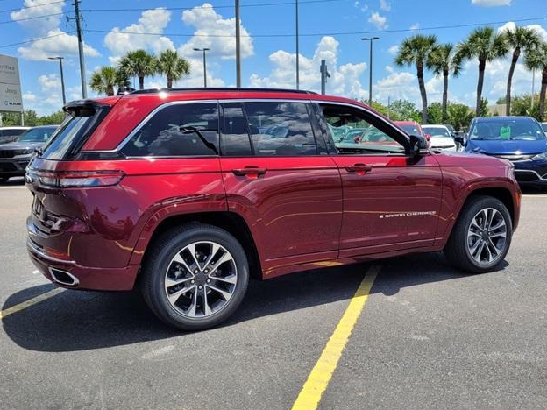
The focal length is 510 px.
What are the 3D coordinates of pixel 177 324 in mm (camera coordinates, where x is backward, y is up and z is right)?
(-3767, -891, -715)

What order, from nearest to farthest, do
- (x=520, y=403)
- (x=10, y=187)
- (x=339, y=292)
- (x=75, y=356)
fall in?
(x=520, y=403), (x=75, y=356), (x=339, y=292), (x=10, y=187)

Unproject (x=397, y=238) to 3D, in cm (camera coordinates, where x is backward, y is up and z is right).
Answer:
(-474, -32, 116)

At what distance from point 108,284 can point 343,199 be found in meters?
2.00

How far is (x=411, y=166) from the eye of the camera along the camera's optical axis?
470 cm

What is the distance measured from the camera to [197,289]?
151 inches

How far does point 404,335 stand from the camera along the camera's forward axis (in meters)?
3.74

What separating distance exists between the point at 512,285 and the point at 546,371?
1.80 metres

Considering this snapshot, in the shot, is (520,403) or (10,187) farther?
(10,187)

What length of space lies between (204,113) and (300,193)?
0.98 m

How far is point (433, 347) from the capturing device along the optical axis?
3.55 metres

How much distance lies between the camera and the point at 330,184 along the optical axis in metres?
4.24

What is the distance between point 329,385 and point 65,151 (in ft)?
7.88

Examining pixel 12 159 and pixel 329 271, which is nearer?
pixel 329 271

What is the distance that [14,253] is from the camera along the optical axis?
6.31 metres

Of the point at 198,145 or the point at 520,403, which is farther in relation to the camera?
the point at 198,145

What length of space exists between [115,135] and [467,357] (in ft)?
9.34

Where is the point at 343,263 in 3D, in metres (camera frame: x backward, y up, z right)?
(-4.48, -0.52, 0.62)

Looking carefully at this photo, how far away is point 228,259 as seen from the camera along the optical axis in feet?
12.8

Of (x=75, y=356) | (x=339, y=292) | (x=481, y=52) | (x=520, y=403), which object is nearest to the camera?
(x=520, y=403)

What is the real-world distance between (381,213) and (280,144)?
1.16 meters

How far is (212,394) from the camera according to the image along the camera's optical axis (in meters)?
2.96

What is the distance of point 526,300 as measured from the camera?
14.6 ft
